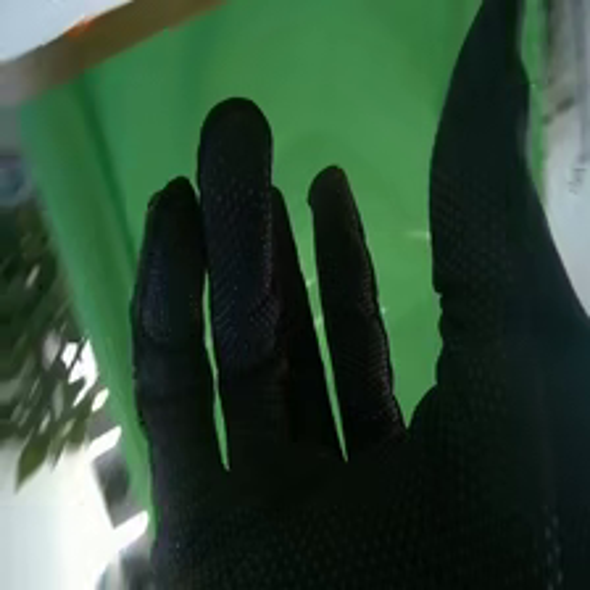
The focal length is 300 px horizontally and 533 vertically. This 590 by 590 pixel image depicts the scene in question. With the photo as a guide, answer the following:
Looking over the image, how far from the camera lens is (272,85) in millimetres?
420

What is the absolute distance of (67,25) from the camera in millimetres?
305

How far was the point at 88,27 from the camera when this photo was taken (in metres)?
0.321

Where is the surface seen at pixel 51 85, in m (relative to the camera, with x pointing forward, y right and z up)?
(0.359, -0.300, 0.142)

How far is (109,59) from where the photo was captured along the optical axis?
38.6 centimetres

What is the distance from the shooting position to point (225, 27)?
40.7 centimetres

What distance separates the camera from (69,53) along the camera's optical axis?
13.32 inches

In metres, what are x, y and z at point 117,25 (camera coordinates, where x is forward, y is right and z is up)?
(0.338, -0.207, 0.173)

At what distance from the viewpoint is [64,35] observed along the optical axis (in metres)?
0.314

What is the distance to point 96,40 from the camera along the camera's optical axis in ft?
1.119

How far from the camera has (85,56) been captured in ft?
1.151
